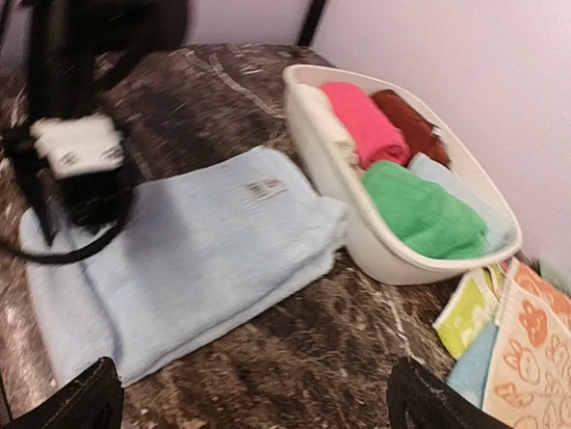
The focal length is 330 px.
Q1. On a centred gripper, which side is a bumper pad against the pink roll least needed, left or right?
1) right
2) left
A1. 2)

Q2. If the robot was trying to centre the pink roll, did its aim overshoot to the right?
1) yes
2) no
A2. 2)

